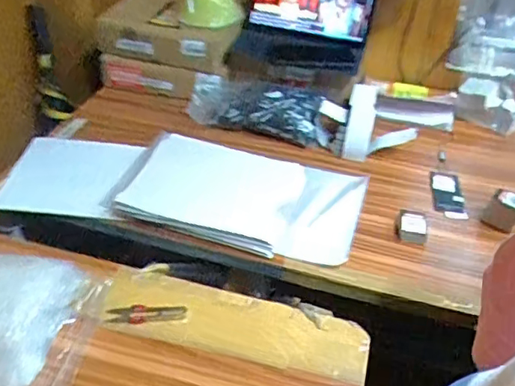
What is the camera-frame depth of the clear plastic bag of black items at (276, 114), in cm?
109.9
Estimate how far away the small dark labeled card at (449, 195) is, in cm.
98.7
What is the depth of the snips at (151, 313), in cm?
71.9
